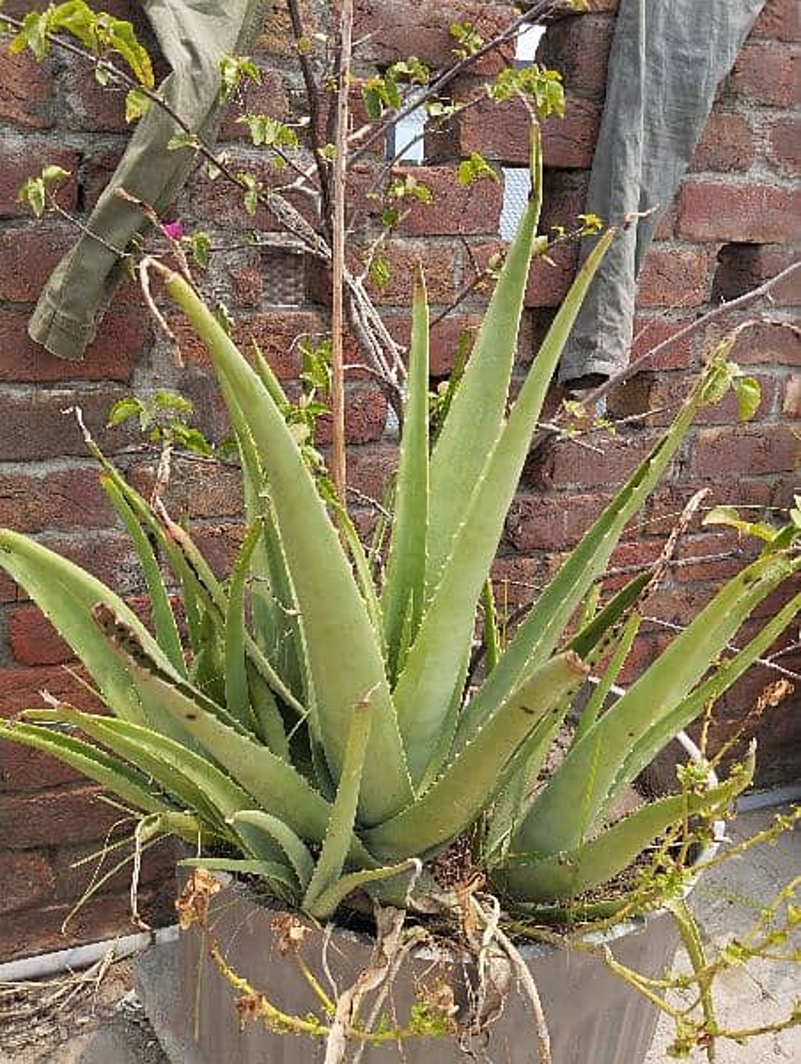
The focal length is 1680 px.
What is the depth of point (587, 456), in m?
2.524
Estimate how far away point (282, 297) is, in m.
2.305
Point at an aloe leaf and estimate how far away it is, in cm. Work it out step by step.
Location: (316, 582)
Endpoints: (172, 273), (396, 811)
Size in pixels = sqrt((396 - 172)**2 + (811 - 273)**2) = 583 px
Real size ~ 53.3 cm
Depth = focal length * real size / size in pixels = 1680 * 53.3 / 583 = 153.6 cm
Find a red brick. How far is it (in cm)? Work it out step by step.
Location: (591, 463)
Endpoints: (530, 476), (654, 442)
Size in pixels = sqrt((654 - 530)**2 + (476 - 442)**2) = 129 px
Real size ~ 19.4 cm
Depth = focal length * real size / size in pixels = 1680 * 19.4 / 129 = 252.7 cm
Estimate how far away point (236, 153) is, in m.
2.183
